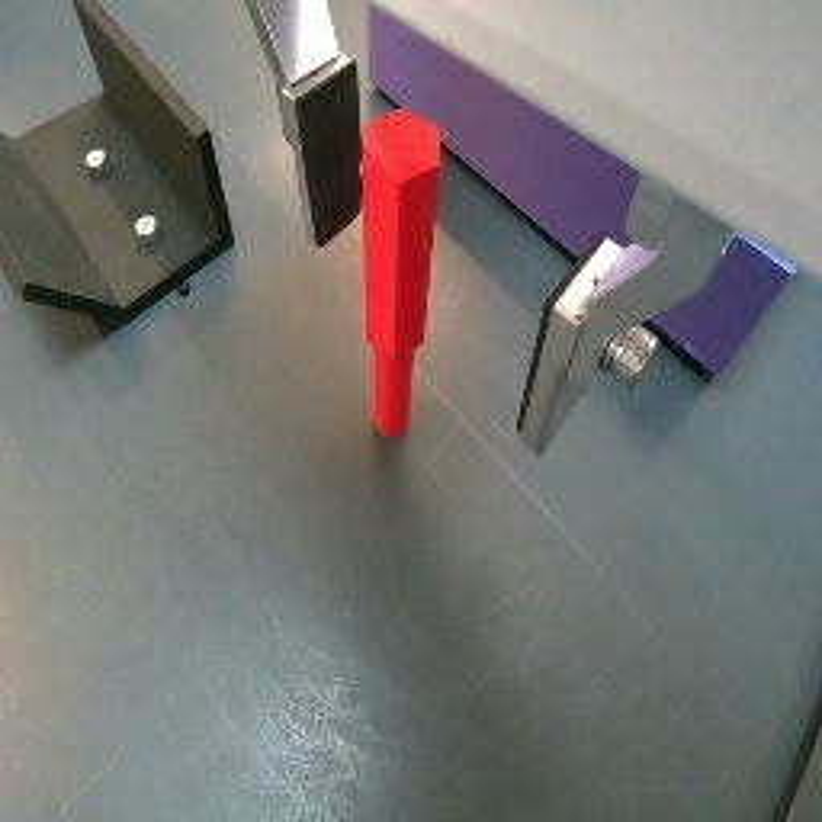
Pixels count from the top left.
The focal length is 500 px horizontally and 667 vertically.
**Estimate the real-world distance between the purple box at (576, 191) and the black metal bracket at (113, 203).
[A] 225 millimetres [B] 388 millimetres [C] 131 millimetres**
A

